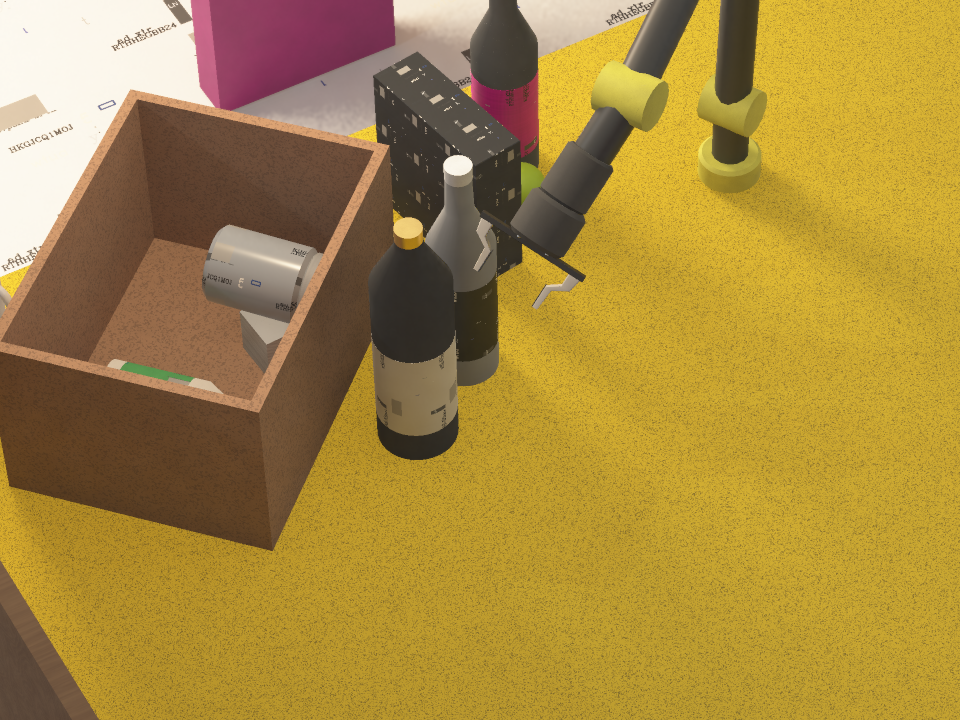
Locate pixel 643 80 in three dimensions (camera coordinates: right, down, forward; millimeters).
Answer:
(165, -282, 3561)

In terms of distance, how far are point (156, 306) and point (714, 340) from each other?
622mm

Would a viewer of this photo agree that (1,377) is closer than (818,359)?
Yes

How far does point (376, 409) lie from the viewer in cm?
377.3

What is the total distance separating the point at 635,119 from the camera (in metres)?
3.560

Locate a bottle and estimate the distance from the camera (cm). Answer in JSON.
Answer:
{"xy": [413, 347], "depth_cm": 365.0}

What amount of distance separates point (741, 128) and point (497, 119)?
27.5 centimetres

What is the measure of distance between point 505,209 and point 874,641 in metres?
0.654

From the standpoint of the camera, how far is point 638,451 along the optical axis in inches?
149.03

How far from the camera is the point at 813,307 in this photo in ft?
12.866

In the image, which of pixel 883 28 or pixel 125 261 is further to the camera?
pixel 883 28

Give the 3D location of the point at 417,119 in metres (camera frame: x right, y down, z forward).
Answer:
(-0.068, -0.264, 3.871)

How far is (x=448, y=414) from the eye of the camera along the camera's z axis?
12.313 feet

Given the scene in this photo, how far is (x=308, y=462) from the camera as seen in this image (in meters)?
3.761

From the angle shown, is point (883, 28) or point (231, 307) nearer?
point (231, 307)

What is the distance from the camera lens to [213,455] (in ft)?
11.860

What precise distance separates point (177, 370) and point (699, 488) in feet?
1.941

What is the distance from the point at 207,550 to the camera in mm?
3705
